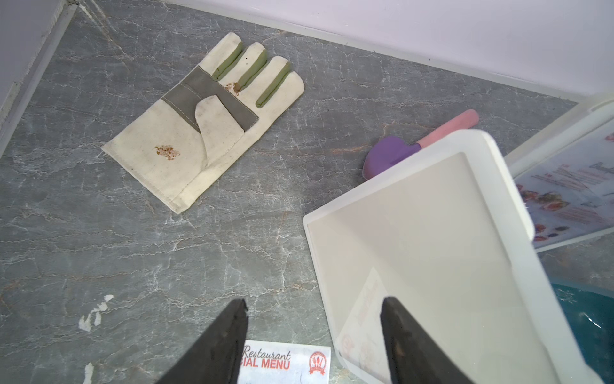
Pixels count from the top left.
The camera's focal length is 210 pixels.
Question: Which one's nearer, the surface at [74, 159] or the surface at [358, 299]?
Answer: The surface at [358, 299]

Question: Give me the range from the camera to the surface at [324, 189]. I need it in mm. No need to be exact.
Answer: 310 mm

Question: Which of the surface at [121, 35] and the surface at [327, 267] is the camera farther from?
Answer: The surface at [121, 35]

